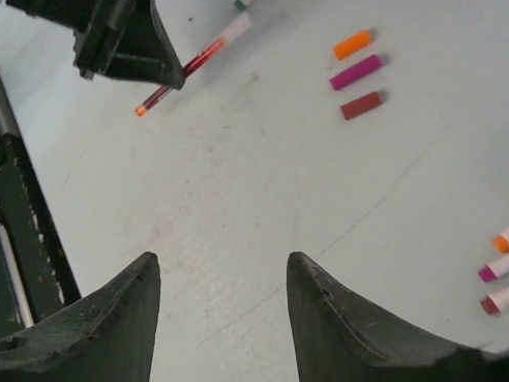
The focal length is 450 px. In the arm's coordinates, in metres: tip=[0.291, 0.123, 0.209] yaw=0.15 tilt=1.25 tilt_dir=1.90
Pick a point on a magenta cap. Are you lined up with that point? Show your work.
Magenta cap: pixel (361, 68)
Spot straight below the gripper: (357, 313)
Gap right in the picture ≈ 0.024 m
Gap up in the picture ≈ 0.187 m
Picture right, in the arm's axes = (cos(yaw), sin(yaw)) = (cos(0.15), sin(0.15)) = (0.989, 0.149)
Picture up, in the arm's axes = (-sin(yaw), cos(yaw)) = (-0.149, 0.989)
Move = gap right × picture right + gap up × picture up = 0.024 × (0.989, 0.149) + 0.187 × (-0.149, 0.989) = (-0.004, 0.189) m
Goal = tip + move = (0.291, 0.123) + (-0.004, 0.189) = (0.287, 0.312) m
Distance to move = √((-0.004)² + 0.189²) = 0.189 m
Lined up (within 0.02 m)? 0.189 ≥ 0.02, so no
